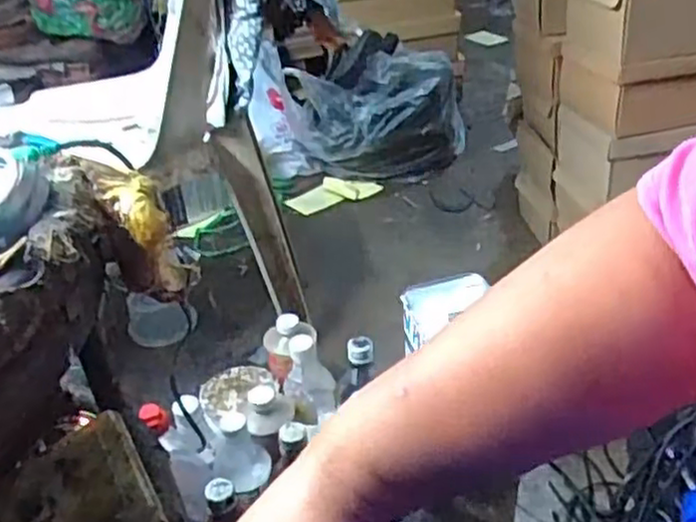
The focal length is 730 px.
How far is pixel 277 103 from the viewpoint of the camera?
1.643 metres

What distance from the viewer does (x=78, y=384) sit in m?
0.702

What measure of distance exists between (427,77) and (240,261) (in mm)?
617

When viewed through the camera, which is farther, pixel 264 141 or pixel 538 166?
pixel 264 141

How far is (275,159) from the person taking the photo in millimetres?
1649

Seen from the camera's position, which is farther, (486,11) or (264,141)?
(486,11)

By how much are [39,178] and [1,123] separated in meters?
0.720

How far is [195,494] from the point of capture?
82.1 centimetres

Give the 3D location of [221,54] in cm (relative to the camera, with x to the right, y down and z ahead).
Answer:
(-16.3, -26.6, 93.3)

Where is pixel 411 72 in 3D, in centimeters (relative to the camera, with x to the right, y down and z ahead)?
(14.2, -42.1, 162.1)

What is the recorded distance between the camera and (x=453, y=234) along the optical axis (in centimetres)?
143.1

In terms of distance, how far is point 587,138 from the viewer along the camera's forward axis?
1.109 m

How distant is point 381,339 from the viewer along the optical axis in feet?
4.078

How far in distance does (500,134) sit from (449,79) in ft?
0.601

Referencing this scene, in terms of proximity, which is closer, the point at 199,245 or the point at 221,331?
the point at 221,331

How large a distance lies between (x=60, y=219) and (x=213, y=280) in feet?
2.913

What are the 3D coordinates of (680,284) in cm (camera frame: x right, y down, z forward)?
(13.4, 0.9, 29.4)

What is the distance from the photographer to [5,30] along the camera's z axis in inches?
62.02

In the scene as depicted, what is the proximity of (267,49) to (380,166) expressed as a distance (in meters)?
0.398

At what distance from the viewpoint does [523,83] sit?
1.330 m

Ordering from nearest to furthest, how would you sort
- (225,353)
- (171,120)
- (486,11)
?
(171,120), (225,353), (486,11)

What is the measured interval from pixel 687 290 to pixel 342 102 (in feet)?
4.374

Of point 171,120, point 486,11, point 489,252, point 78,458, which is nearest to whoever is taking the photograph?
point 78,458
